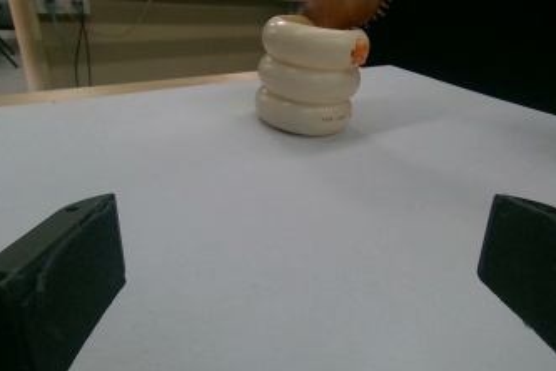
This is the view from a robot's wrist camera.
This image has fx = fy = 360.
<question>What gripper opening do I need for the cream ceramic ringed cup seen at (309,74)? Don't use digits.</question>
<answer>Four inches</answer>
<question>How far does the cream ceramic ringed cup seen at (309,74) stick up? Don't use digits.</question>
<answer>Four inches</answer>
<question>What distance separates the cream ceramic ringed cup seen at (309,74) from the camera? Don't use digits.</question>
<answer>Thirteen inches</answer>
